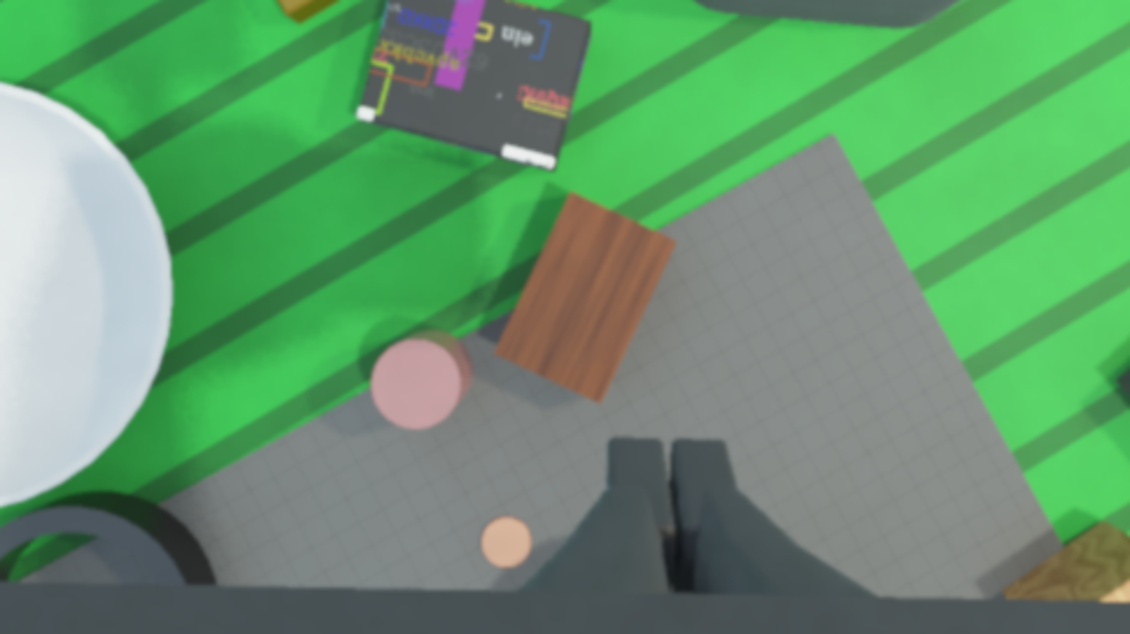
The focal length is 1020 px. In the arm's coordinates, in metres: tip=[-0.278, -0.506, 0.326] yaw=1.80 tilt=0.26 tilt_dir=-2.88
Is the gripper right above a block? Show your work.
Block: at (585, 297)
Spot straight below the gripper: (624, 321)
Gap right in the image ≈ -0.014 m
Gap up in the image ≈ 0.009 m
Image right, in the arm's axes = (cos(yaw), sin(yaw)) = (cos(1.80), sin(1.80)) = (-0.227, 0.974)
Image up, in the arm's axes = (-sin(yaw), cos(yaw)) = (-0.974, -0.227)
Move = gap right × image right + gap up × image up = -0.014 × (-0.227, 0.974) + 0.009 × (-0.974, -0.227) = (-0.006, -0.016) m
New position = tip + move = (-0.278, -0.506) + (-0.006, -0.016) = (-0.284, -0.522) m
Distance to move = √((-0.006)² + (-0.016)²) = 0.017 m
Lined up (within 0.02 m)? 0.017 < 0.02, so yes
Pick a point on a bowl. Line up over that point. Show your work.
Bowl: at (50, 294)
Spot straight below the gripper: (624, 321)
Gap right in the image ≈ -0.225 m
Gap up in the image ≈ 0.002 m
Image right, in the arm's axes = (cos(yaw), sin(yaw)) = (cos(1.80), sin(1.80)) = (-0.227, 0.974)
Image up, in the arm's axes = (-sin(yaw), cos(yaw)) = (-0.974, -0.227)
Move = gap right × image right + gap up × image up = -0.225 × (-0.227, 0.974) + 0.002 × (-0.974, -0.227) = (0.049, -0.220) m
New position = tip + move = (-0.278, -0.506) + (0.049, -0.220) = (-0.229, -0.726) m
Distance to move = √(0.049² + (-0.220)²) = 0.225 m
Lined up to begin with (within 0.02 m)? 0.225 ≥ 0.02, so no
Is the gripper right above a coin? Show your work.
Coin: at (506, 541)
Spot straight below the gripper: (624, 321)
Gap right in the image ≈ -0.043 m
Gap up in the image ≈ -0.089 m
Image right, in the arm's axes = (cos(yaw), sin(yaw)) = (cos(1.80), sin(1.80)) = (-0.227, 0.974)
Image up, in the arm's axes = (-sin(yaw), cos(yaw)) = (-0.974, -0.227)
Move = gap right × image right + gap up × image up = -0.043 × (-0.227, 0.974) + (-0.089) × (-0.974, -0.227) = (0.096, -0.022) m
New position = tip + move = (-0.278, -0.506) + (0.096, -0.022) = (-0.182, -0.528) m
Distance to move = √(0.096² + (-0.022)²) = 0.098 m
Lined up (within 0.02 m)? 0.098 ≥ 0.02, so no
